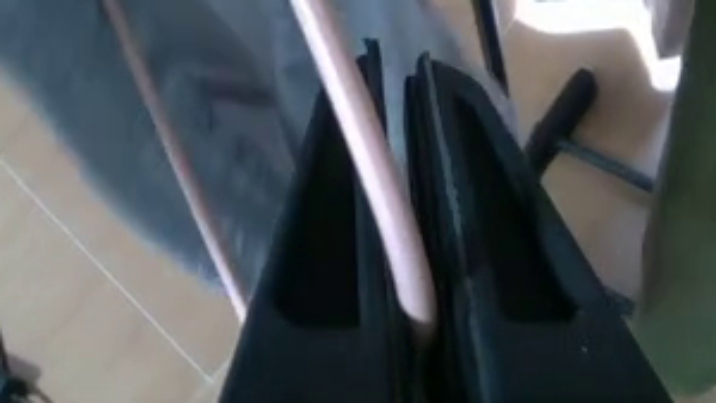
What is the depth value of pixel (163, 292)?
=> 46.8 inches
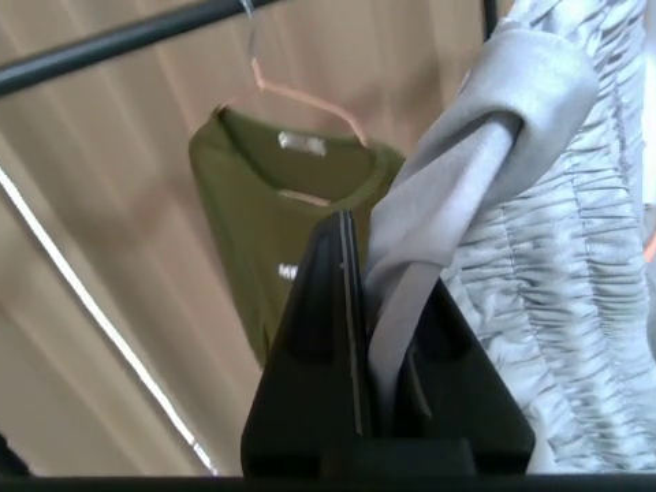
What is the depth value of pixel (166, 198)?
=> 28.4 inches
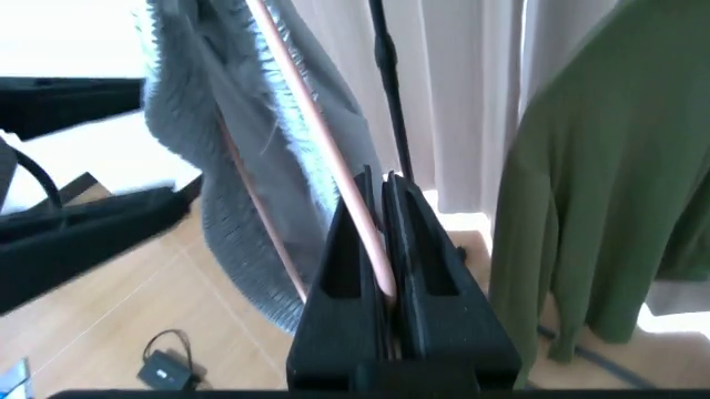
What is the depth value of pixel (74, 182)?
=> 84.0 inches
